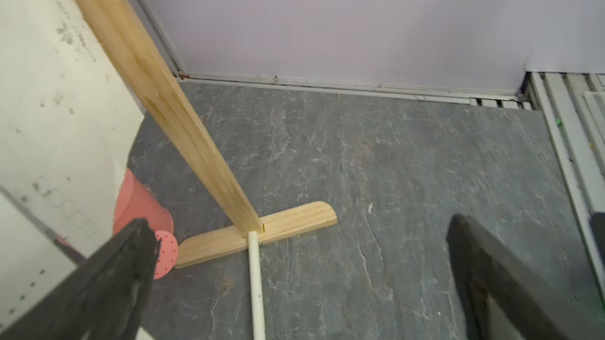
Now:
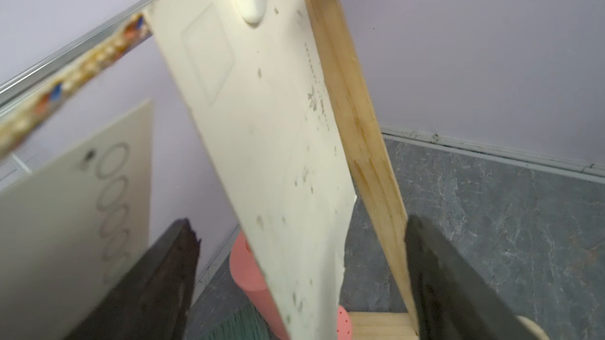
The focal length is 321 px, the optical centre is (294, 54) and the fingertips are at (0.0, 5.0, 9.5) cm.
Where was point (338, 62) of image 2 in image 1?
[101, 2]
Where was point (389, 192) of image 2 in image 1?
[185, 120]
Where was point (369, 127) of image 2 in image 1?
[150, 64]
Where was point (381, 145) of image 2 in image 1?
[167, 79]
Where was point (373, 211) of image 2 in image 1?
[176, 139]
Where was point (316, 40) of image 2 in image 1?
out of view
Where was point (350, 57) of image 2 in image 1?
out of view
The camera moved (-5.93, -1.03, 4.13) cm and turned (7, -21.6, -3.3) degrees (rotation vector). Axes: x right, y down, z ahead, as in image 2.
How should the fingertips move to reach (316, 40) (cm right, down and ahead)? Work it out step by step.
Match in image 1: out of view, so can't triangulate
Estimated depth: about 15.2 cm
Right of the camera = (x - centre x) * depth / focal length = (316 - 294) * 15.2 / 321 = 1.0 cm
Down from the camera = (y - centre y) * depth / focal length = (40 - 54) * 15.2 / 321 = -0.7 cm
From the fingertips = (right, down, depth) - fingertips = (1.0, -0.7, 15.2) - (0.0, 5.0, 9.5) = (1.0, -5.7, 5.7) cm
Would the fingertips close on that exact spot? no
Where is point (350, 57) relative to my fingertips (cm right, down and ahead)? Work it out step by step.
Match in image 1: out of view, so can't triangulate
Estimated depth: about 15.6 cm
Right of the camera = (x - centre x) * depth / focal length = (350 - 294) * 15.6 / 321 = 2.7 cm
Down from the camera = (y - centre y) * depth / focal length = (57 - 54) * 15.6 / 321 = 0.1 cm
From the fingertips = (right, down, depth) - fingertips = (2.7, 0.1, 15.6) - (0.0, 5.0, 9.5) = (2.7, -4.9, 6.1) cm
Would the fingertips close on that exact spot? no
